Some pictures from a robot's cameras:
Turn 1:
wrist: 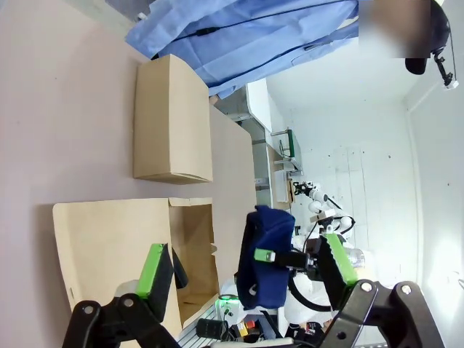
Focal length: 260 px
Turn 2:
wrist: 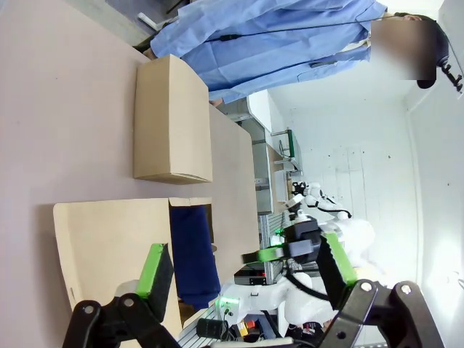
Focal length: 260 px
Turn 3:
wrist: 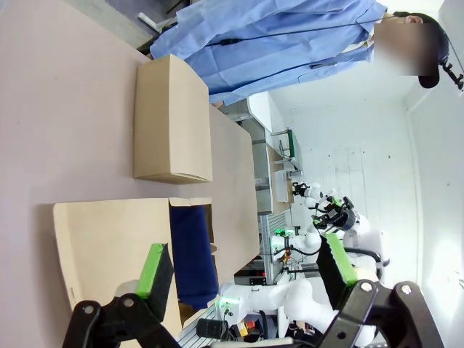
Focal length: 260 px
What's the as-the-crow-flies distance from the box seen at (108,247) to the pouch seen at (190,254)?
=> 0.19 meters
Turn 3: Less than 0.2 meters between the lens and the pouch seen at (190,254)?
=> no
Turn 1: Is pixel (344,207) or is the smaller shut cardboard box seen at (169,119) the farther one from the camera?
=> pixel (344,207)
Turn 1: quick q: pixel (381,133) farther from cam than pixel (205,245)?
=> yes
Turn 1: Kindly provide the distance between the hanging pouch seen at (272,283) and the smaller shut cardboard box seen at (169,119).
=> 0.36 meters
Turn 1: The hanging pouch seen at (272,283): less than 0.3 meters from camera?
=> no
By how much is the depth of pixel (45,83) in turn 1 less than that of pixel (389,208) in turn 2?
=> 2.87 meters
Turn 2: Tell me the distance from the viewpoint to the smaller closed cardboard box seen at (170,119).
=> 0.46 meters
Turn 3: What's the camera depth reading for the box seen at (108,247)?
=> 0.32 meters
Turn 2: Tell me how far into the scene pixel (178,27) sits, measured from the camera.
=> 0.71 meters
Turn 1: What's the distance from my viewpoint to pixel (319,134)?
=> 3.59 meters
